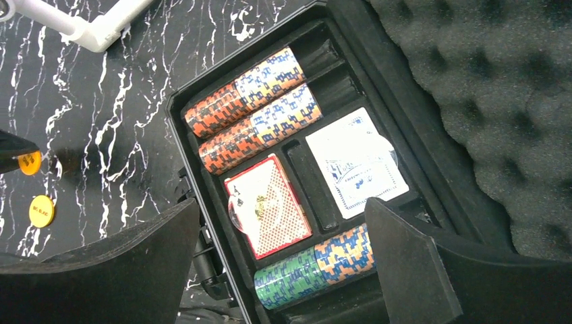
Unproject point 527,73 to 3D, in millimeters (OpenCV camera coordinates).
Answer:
(154, -58, 185)

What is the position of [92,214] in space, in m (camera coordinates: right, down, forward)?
(-0.276, 0.070, 0.411)

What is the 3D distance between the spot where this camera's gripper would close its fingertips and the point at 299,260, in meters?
0.145

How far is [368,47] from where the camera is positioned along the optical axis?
25.2cm

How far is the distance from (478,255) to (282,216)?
0.234 m

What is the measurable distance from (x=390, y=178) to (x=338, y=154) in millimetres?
53

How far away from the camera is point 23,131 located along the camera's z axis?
0.469 meters

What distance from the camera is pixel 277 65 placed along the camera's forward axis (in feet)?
0.965

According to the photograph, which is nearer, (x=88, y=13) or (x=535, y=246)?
(x=535, y=246)

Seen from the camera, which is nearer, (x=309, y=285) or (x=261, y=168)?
(x=309, y=285)

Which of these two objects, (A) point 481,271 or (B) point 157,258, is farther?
(B) point 157,258

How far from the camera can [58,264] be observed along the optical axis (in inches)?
2.63

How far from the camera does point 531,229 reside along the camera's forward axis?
0.206 meters

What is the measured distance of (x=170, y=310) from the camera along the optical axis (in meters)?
0.111

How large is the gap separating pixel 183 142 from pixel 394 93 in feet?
0.718

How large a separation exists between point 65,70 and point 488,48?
55.1cm

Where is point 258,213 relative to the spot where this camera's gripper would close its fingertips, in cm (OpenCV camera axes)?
(-2.8, 3.1, 15.4)

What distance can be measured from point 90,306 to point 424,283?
8.8 centimetres

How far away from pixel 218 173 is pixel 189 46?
0.613 feet

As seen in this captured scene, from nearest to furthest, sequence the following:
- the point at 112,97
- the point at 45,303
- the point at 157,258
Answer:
1. the point at 45,303
2. the point at 157,258
3. the point at 112,97

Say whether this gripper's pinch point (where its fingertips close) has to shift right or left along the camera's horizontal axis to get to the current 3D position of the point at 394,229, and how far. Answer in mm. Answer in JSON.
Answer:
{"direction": "right", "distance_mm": 42}

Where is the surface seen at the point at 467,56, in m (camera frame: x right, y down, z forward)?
(0.130, -0.078, 0.207)

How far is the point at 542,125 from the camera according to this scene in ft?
0.587

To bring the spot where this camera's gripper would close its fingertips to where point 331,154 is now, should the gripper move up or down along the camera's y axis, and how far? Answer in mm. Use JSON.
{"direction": "up", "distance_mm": 29}

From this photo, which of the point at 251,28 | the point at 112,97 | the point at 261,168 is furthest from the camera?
the point at 112,97

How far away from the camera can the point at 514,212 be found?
0.206 metres

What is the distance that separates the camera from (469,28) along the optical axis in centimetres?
20.2
